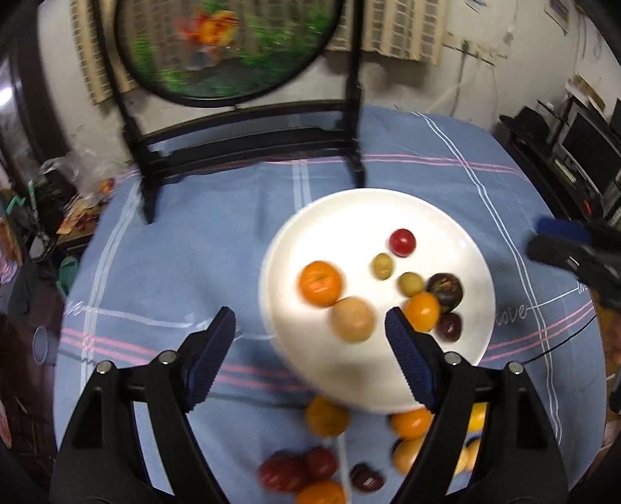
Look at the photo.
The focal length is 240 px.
[INFO] the pale tan fruit at 353,319 depth from viewpoint (cm): 20.4
[INFO] the black stand at 247,138 observed depth (cm): 33.1
[INFO] the white plate at 329,217 behind the smaller orange fruit at 422,311 (depth) (cm): 8.1
[INFO] distance the pale tan fruit at 353,319 to the little plum at 449,326 (cm): 10.0
